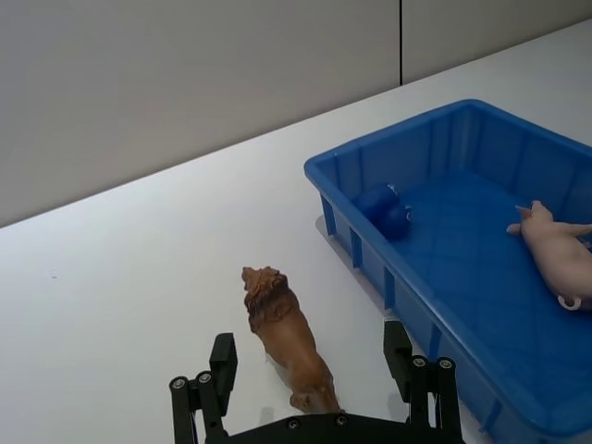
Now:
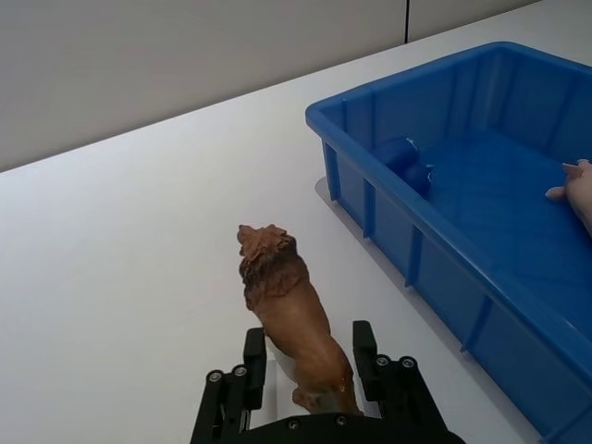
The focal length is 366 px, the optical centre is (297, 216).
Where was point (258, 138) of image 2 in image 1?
[268, 178]
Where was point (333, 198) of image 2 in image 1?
[330, 233]
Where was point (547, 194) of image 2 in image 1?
[507, 229]
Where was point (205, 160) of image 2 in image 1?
[223, 198]
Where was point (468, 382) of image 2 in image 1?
hidden
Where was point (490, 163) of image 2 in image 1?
[464, 201]
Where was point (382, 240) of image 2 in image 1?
[367, 271]
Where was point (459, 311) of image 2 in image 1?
[421, 329]
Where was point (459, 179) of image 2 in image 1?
[436, 217]
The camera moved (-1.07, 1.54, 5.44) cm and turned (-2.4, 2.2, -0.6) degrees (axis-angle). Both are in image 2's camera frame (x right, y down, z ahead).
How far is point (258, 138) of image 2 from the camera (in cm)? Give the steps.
Same point in image 1: (268, 178)
Lens distortion: small
With the camera's turn undone = (268, 178) rotated by (2.4, -2.2, 0.6) degrees = (254, 162)
Parallax in y = 162 - 138 = 24 px
Pixels from centre = 162 - 216 = -54 px
Depth = (focal length · move down - pixels from centre · move ahead) / parallax = (366 · 1.54 - (-54) · 5.44) / 24 = (563.64 - (-293.76)) / 24 = 857.4 / 24 = 35.7 cm
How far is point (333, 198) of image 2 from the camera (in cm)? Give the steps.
Same point in image 1: (330, 233)
Lens distortion: small
With the camera's turn undone = (330, 233) rotated by (2.4, -2.2, 0.6) degrees = (316, 218)
Parallax in y = 218 - 198 = 20 px
Pixels from centre = 218 - 216 = 2 px
Depth = (focal length · move down - pixels from centre · move ahead) / parallax = (366 · 1.54 - 2 · 5.44) / 20 = (563.64 - 10.88) / 20 = 552.76 / 20 = 27.6 cm
